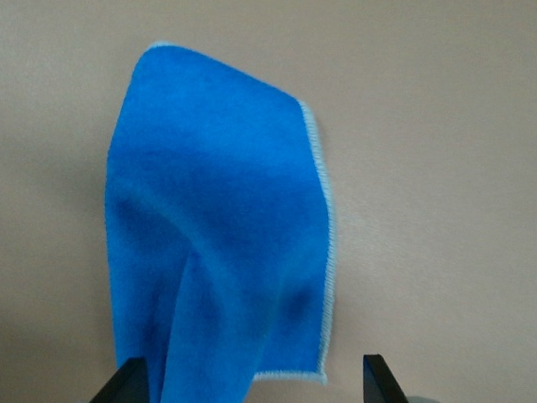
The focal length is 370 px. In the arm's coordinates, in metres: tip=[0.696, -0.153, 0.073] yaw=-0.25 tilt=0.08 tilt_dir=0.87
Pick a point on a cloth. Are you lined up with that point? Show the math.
Cloth: at (218, 216)
Where the gripper would land: (258, 333)
Offset right in the image ≈ -0.022 m
Offset up in the image ≈ 0.065 m
Image right, in the arm's axes = (cos(yaw), sin(yaw)) = (cos(-0.25), sin(-0.25)) = (0.969, -0.247)
Image up, in the arm's axes = (-sin(yaw), cos(yaw)) = (0.247, 0.969)
Move = offset right * image right + offset up * image up = -0.022 * (0.969, -0.247) + 0.065 * (0.247, 0.969) = (-0.005, 0.068) m
New position = tip + move = (0.696, -0.153) + (-0.005, 0.068) = (0.691, -0.085) m
Length of the move = sqrt((-0.005)^2 + 0.068^2) = 0.068 m
Lined up (within 0.02 m)? 0.068 >= 0.02, so no
